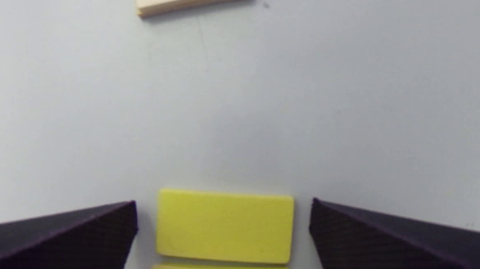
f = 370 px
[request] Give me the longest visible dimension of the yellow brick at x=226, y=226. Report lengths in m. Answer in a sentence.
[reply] The longest side of the yellow brick at x=226, y=226 is approximately 0.044 m.
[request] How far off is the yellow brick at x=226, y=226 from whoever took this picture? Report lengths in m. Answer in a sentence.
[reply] Judging by eye, the yellow brick at x=226, y=226 is 0.116 m from the camera.
